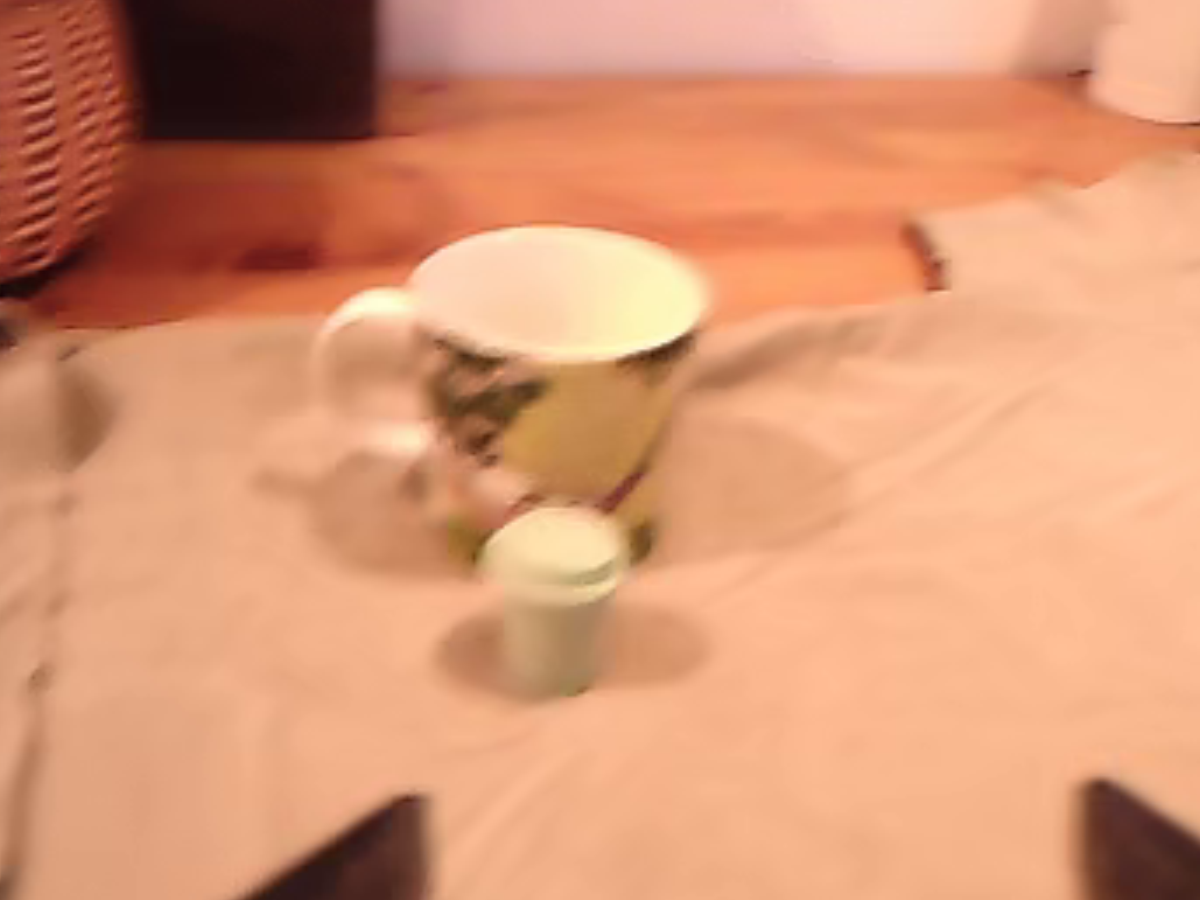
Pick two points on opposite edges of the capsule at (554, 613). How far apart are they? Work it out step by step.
True size ≈ 5.0 cm
Opposite edges: (554, 506), (554, 695)
Size in pixels = 695 - 506 = 189 px
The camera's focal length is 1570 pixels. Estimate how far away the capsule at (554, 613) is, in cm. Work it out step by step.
Distance = focal length · true size / size in pixels = 1570 · 5.0 / 189 = 41.5 cm
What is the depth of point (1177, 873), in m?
0.11
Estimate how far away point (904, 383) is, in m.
0.58
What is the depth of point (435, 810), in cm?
37.7
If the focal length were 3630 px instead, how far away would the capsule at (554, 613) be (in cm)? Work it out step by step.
Distance = focal length · true size / size in pixels = 3630 · 5.0 / 189 = 96.0 cm
